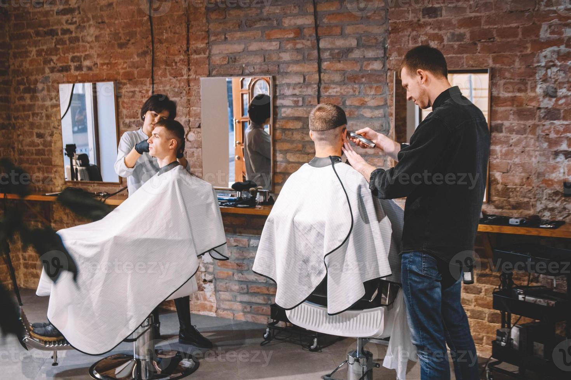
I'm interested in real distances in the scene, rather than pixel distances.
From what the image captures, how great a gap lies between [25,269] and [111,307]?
835 millimetres

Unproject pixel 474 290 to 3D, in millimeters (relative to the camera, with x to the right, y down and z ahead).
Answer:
(1165, 620, 3139)

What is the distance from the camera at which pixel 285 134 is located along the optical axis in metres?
3.54

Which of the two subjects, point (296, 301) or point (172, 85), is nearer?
point (296, 301)

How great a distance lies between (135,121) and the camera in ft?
13.1

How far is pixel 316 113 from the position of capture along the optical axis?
2.35 m

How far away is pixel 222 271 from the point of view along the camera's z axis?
3820 millimetres

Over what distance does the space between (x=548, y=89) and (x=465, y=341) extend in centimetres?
158

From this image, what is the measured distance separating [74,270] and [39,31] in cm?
425

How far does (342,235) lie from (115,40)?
9.09ft

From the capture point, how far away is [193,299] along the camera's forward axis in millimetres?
3955

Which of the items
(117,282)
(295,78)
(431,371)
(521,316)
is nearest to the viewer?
(431,371)

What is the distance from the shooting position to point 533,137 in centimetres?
293

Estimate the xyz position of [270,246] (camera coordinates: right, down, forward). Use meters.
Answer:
(-0.07, 0.26, 2.40)

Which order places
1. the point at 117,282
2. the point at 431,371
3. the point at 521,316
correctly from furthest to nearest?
the point at 521,316, the point at 117,282, the point at 431,371

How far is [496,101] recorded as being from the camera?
9.80 ft

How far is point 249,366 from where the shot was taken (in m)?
2.96

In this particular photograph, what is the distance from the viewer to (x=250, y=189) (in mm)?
3521

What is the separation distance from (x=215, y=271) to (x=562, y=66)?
2635 mm

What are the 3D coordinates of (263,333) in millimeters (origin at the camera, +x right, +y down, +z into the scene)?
(-148, 985, 3502)

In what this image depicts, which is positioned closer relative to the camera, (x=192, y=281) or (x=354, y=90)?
(x=192, y=281)

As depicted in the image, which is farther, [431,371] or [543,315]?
[543,315]

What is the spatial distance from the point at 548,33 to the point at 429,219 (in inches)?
61.8
